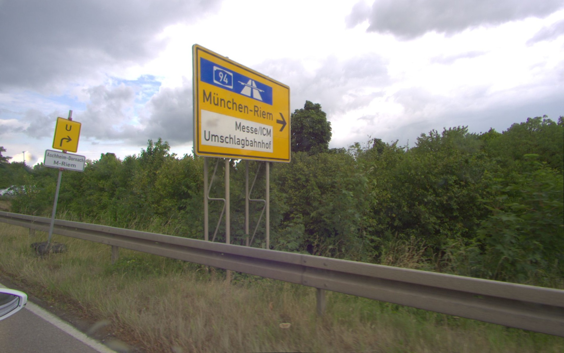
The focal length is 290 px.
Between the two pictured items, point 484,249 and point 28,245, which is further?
point 484,249

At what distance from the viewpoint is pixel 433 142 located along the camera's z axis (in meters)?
42.1

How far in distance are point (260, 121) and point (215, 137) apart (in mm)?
1068

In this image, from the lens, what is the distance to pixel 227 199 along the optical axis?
5.45 meters

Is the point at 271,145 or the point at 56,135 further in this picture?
the point at 56,135

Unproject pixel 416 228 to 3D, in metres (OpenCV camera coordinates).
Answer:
(5.55, 1.83, 11.89)

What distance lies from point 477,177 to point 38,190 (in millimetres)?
41973

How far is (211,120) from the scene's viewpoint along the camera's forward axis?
164 inches

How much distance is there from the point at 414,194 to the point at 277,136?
8.39 m

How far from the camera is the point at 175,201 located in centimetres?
1945

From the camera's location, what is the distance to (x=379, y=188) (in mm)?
13098

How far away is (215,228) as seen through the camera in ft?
18.7

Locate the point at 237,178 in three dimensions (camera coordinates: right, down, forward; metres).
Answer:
(-2.81, -0.19, 18.12)

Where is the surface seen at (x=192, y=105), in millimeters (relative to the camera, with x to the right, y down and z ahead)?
(-1272, -1035, 4087)

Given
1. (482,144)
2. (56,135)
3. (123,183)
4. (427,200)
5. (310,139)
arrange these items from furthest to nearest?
(482,144), (123,183), (310,139), (427,200), (56,135)

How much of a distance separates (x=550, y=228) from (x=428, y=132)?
1696 inches

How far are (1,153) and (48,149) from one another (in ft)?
242

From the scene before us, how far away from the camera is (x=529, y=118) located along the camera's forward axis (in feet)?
93.0

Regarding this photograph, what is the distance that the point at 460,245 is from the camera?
9939 mm

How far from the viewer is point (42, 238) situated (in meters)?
6.70

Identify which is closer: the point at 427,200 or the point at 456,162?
the point at 427,200

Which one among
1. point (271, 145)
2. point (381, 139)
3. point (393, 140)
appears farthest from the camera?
point (381, 139)

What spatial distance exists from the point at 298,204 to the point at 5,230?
10535mm
